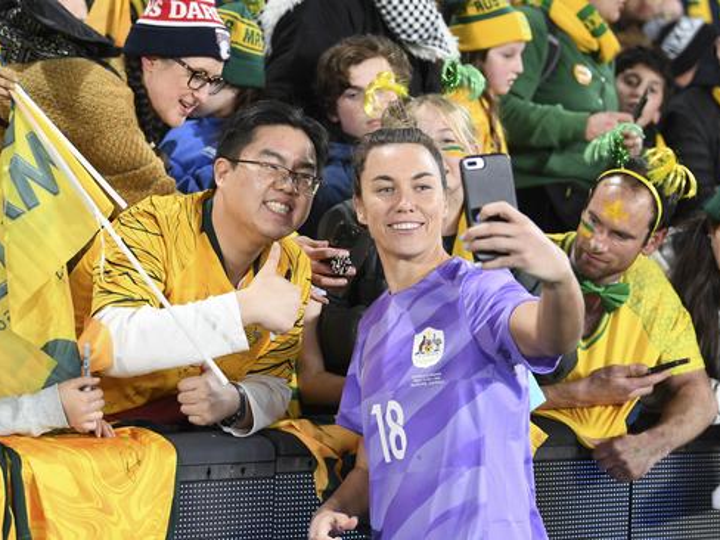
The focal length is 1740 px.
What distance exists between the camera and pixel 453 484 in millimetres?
4213

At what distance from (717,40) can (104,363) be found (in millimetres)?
4593

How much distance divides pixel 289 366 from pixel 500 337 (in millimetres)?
1390

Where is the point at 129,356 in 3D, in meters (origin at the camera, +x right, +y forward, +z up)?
(-0.63, 4.72, -0.23)

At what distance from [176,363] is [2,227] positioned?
23.7 inches

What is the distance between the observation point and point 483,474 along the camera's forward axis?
4194 mm

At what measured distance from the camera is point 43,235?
4744mm

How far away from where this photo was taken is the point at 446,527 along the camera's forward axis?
13.8 ft

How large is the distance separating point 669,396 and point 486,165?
2062 mm

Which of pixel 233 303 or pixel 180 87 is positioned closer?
pixel 233 303

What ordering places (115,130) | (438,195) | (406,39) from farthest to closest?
(406,39) > (115,130) > (438,195)

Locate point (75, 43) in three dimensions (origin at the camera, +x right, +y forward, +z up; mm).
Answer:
(-903, 5514, 720)

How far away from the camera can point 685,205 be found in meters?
7.53

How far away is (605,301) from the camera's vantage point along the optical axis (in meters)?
5.67

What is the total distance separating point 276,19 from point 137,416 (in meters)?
2.16

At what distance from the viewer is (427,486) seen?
426 cm

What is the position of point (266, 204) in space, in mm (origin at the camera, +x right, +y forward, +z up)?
(-270, 5002, 189)

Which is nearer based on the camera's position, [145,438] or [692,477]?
[145,438]

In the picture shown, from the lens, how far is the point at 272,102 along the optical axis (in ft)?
16.9

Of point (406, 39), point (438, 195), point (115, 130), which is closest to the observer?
point (438, 195)

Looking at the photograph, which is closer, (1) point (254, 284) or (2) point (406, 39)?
(1) point (254, 284)

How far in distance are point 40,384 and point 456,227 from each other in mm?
1651

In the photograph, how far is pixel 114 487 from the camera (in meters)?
4.59
